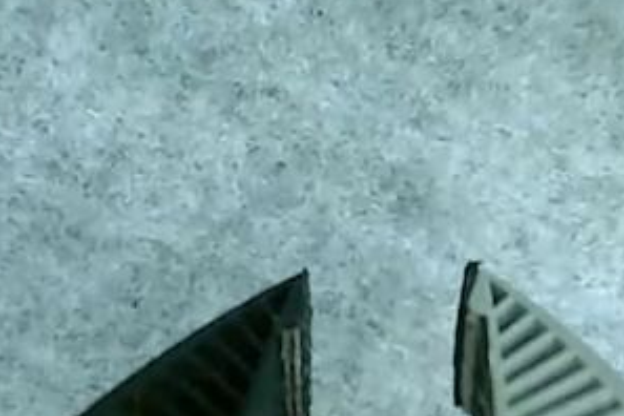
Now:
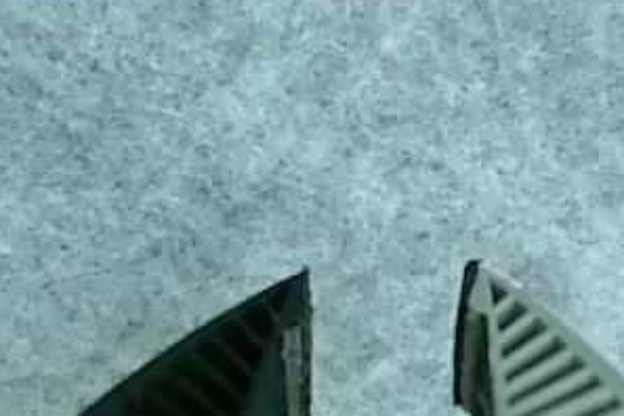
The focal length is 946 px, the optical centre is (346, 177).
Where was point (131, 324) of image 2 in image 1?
[28, 314]
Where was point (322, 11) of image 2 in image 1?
out of view
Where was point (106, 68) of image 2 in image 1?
out of view
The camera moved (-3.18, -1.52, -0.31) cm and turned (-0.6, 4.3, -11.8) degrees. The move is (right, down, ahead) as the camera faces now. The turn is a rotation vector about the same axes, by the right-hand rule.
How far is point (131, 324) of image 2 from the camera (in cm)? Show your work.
In image 1: (28, 314)
Lens distortion: small
With the camera's turn undone = (28, 314) rotated by (0.6, -4.3, 11.8) degrees = (-74, 231)
Disparity in x = -74 - 131 = -205 px
Pixels from centre = -74 - 346 = -420 px
Depth = (focal length × move right - pixels from centre × move ahead) / disparity = (946 × (-3.18) - (-420) × (-0.31)) / (-205) = (-3008.28 - 130.2) / (-205) = -3138.48 / (-205) = 15.3 cm
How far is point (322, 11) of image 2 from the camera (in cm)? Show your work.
In image 1: out of view, so can't triangulate
Depth by eye ≈ 13.3 cm
